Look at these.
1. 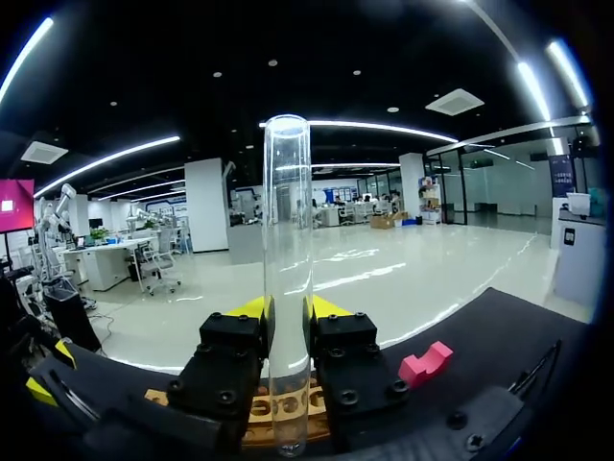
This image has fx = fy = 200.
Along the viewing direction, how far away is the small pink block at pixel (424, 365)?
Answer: 19 cm.
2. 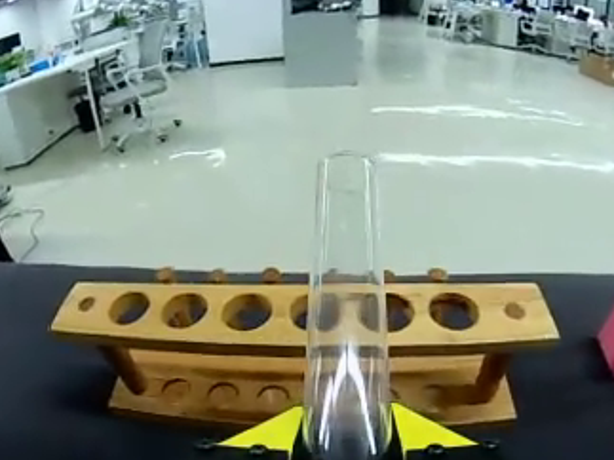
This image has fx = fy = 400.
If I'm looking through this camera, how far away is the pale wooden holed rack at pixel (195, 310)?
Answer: 18 cm.
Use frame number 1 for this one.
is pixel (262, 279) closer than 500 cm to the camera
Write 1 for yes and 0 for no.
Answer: 1
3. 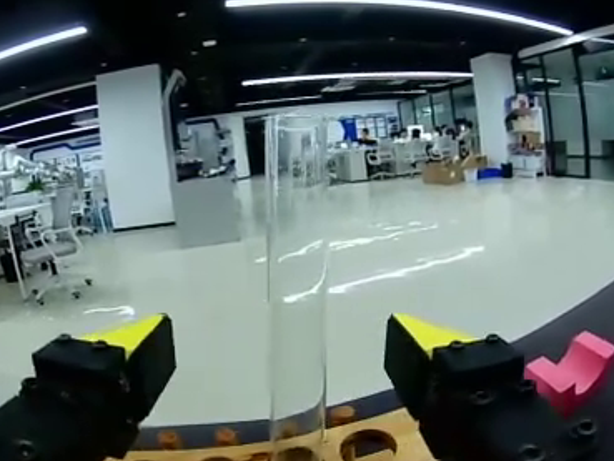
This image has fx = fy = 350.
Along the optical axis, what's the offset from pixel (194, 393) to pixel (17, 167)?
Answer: 180 cm.
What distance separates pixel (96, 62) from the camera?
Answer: 388 cm.
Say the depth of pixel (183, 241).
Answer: 360 cm.
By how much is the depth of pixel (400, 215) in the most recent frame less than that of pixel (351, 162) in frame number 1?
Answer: 124 cm.
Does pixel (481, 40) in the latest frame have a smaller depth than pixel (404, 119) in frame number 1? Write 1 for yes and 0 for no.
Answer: 0
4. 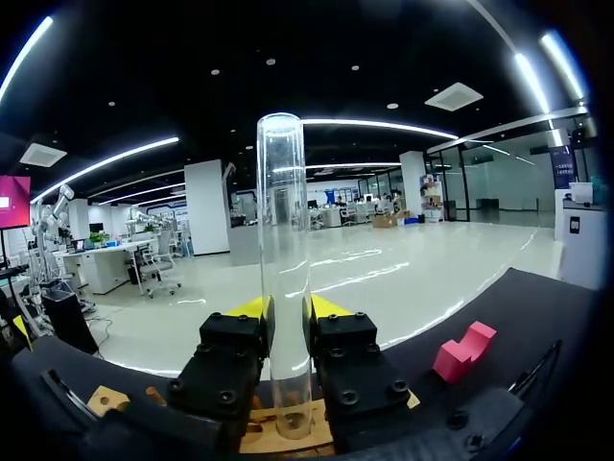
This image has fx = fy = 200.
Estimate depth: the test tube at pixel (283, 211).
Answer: 8 cm.
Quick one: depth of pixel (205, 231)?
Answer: 459 cm.
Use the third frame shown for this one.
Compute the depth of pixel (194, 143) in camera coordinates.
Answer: 524 cm.
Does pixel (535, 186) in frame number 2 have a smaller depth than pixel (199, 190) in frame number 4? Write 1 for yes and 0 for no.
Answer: 1
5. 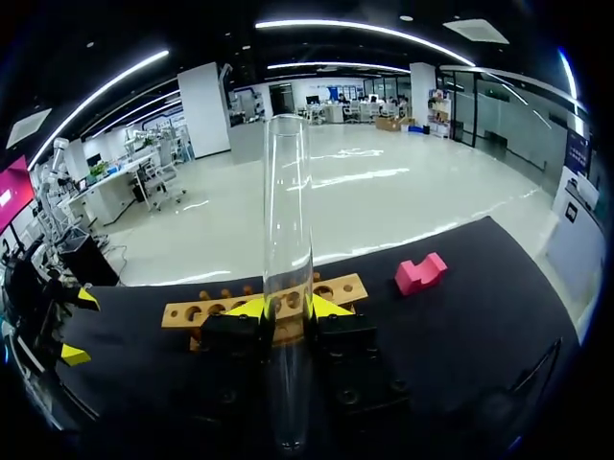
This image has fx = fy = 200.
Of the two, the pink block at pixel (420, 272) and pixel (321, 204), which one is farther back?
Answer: Pixel (321, 204).
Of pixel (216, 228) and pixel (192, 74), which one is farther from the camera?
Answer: Pixel (192, 74).
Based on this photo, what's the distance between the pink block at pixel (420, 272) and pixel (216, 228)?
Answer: 195 cm.
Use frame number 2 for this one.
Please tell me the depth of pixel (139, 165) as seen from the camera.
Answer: 249 cm.
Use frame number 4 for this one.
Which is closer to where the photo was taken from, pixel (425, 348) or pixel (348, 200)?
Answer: Pixel (425, 348).
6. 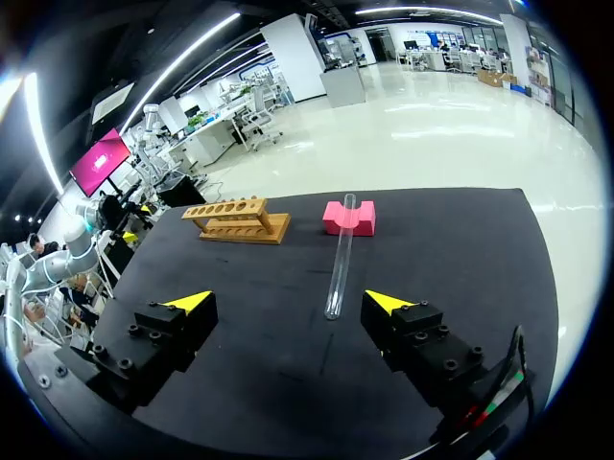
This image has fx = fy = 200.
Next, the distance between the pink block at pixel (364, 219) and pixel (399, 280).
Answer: 10 cm.
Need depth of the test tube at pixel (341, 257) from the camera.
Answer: 29 cm.
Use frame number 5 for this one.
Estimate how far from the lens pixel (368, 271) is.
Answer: 33 cm.
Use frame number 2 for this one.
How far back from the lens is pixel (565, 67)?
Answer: 458 cm.
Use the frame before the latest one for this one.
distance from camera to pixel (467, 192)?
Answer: 207 cm.
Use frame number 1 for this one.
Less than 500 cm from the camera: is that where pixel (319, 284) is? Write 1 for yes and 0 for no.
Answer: 1
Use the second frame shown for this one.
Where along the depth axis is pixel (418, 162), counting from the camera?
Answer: 227 cm.
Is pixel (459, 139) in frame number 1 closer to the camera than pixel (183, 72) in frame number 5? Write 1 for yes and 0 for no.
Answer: 0
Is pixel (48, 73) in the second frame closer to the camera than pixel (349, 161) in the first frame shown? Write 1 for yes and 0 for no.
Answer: 1
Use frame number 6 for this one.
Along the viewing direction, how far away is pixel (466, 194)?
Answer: 28 cm.
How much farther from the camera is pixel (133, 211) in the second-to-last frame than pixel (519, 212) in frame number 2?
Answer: 84 cm.
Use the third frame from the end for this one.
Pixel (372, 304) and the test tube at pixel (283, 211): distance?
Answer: 204 cm.
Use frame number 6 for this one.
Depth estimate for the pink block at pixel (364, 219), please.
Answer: 29 cm.
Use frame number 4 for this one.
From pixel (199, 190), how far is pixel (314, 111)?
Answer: 320 cm.
